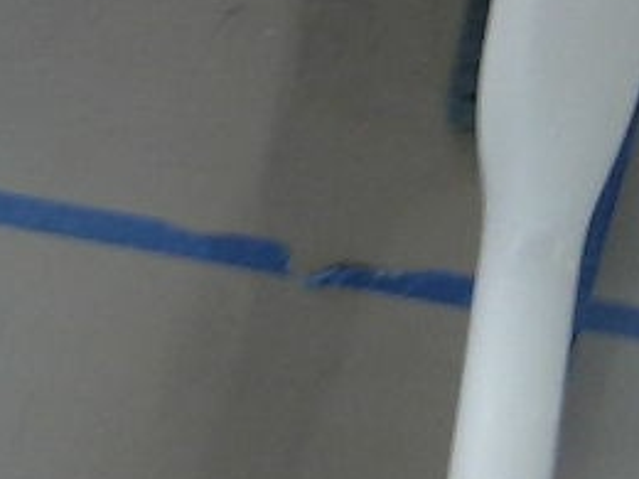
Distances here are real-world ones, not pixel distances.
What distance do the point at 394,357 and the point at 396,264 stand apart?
0.029 meters

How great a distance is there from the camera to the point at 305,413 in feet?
1.122

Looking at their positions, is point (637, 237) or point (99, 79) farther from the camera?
point (637, 237)

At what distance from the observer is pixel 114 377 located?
0.334m

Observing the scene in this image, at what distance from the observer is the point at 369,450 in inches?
13.65

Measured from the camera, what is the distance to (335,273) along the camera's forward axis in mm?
331

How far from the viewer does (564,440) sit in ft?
1.151

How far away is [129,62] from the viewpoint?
31.1 cm

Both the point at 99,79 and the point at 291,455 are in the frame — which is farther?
the point at 291,455

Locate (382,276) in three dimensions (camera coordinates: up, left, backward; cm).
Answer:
(-1.1, -1.8, -33.3)

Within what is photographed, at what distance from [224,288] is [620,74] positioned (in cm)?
12.5

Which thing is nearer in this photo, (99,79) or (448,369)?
(99,79)

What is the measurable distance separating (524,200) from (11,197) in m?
0.141

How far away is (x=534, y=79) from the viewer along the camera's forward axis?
27.3cm

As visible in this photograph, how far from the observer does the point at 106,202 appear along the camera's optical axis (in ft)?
1.050

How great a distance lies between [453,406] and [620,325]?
5.4cm

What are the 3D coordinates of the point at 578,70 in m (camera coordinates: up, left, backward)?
(0.039, -0.059, -0.269)

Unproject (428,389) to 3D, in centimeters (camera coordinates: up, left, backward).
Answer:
(-4.4, -3.2, -34.3)

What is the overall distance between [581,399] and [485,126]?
0.106m

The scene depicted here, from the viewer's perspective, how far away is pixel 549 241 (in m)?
0.276
